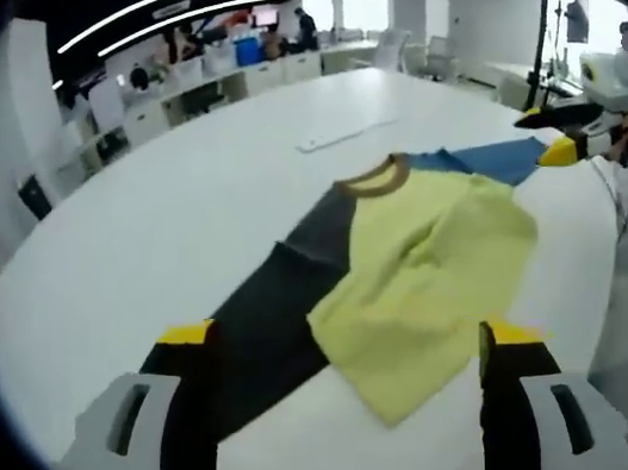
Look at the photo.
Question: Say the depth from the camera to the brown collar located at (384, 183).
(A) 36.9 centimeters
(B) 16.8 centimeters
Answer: A

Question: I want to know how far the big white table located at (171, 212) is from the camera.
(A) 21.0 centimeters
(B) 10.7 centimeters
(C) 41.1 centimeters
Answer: C

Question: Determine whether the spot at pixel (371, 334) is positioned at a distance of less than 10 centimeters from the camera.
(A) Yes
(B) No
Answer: B

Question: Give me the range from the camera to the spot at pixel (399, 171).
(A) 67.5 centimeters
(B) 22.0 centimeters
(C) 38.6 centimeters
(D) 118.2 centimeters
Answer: C

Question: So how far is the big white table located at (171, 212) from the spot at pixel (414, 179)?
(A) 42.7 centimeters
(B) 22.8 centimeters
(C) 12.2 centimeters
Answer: A

